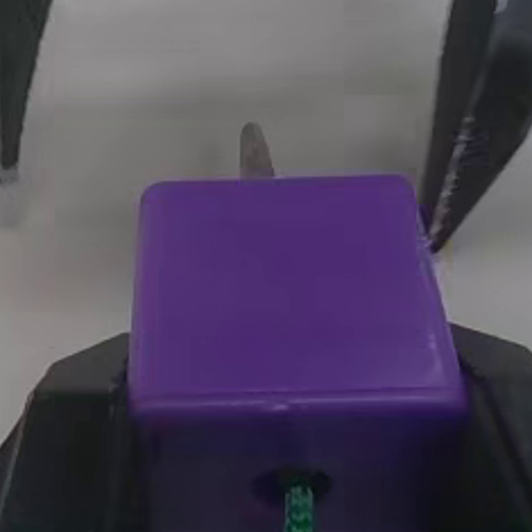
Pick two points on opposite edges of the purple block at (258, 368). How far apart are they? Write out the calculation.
Real span ≈ 2.8 cm
Edges: (127, 372), (457, 363)
Span in the image = √((457 - 127)² + (372 - 363)²) = 330 px
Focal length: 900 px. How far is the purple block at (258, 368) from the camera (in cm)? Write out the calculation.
Distance from the camera = focal length · real span / span in the image = 900 · 2.8 / 330 = 7.6 cm
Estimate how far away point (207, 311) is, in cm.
8.1
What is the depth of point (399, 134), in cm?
13.4
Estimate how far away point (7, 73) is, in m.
0.11
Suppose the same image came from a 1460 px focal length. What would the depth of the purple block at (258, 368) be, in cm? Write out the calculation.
Distance from the camera = focal length · real span / span in the image = 1460 · 2.8 / 330 = 12.4 cm
